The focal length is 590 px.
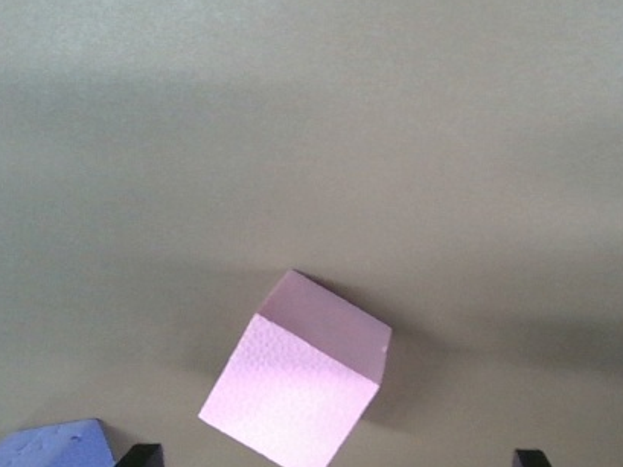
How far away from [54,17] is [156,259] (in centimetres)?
12.4

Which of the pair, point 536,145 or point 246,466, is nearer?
point 536,145

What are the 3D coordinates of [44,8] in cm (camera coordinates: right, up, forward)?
(-12.4, 10.6, 29.6)

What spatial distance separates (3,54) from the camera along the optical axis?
307 millimetres

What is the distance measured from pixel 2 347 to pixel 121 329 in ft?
0.25

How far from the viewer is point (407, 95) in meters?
0.27

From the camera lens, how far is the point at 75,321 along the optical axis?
34.0cm

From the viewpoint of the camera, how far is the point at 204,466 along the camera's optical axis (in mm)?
346

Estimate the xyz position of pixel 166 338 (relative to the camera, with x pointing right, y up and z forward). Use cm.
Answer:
(-7.8, -5.7, 32.9)

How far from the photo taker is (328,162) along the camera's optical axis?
28.2 cm

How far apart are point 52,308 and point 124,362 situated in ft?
0.16

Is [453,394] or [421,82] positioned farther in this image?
[453,394]

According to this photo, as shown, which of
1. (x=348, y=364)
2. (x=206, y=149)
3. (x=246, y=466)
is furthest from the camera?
(x=246, y=466)

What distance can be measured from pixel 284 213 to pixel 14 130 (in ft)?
0.47

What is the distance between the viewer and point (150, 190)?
0.31 m

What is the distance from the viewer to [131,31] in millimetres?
289

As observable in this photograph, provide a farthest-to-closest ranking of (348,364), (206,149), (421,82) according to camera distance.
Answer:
(206,149)
(421,82)
(348,364)

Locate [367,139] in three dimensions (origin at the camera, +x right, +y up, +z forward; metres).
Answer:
(0.027, 0.044, 0.275)

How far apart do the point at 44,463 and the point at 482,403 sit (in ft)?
0.76

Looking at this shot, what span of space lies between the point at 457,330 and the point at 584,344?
0.204 ft

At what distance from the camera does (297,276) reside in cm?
29.6

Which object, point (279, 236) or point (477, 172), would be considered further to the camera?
point (279, 236)

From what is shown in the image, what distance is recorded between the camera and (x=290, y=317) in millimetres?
255
